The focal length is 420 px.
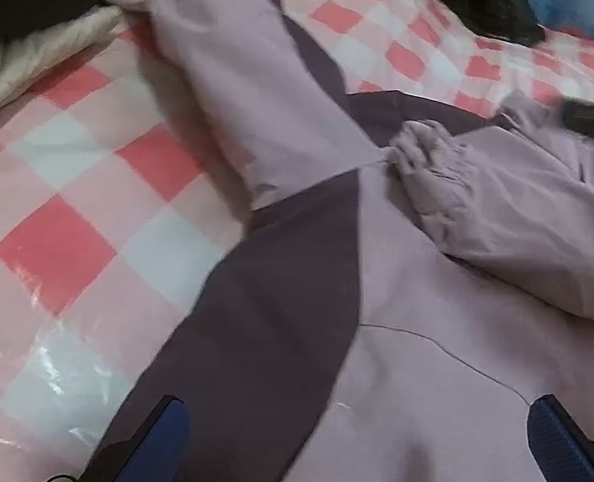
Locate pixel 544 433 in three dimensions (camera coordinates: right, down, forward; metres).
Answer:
(0.062, 0.049, 0.086)

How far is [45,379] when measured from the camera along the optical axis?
176 mm

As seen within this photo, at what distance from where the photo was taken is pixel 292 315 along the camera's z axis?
0.692 ft

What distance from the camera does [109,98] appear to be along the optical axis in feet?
0.956

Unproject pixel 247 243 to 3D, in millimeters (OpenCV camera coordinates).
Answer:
(-28, 1, 240)

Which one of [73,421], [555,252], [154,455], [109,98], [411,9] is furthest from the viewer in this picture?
[411,9]

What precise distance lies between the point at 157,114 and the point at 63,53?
3.73 inches

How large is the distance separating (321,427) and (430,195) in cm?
15.9

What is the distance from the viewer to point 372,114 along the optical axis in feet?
1.259

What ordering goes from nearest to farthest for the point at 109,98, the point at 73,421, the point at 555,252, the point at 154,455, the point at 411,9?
1. the point at 154,455
2. the point at 73,421
3. the point at 555,252
4. the point at 109,98
5. the point at 411,9

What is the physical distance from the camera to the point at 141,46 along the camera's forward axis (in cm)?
33.4

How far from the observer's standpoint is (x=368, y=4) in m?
0.525

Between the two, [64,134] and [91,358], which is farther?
[64,134]

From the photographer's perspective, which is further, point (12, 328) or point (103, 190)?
point (103, 190)

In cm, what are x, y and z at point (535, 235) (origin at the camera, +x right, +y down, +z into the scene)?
(14.3, -0.6, 22.7)

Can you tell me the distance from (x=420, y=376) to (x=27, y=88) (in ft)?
1.072

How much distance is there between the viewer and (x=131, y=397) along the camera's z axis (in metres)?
0.181

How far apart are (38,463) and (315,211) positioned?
20.6 cm

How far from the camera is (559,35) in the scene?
71.0 cm

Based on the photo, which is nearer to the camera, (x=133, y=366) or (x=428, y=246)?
(x=133, y=366)

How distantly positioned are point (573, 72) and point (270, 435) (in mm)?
750

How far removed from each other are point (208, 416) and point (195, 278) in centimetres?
9.6

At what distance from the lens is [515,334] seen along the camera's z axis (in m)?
0.212
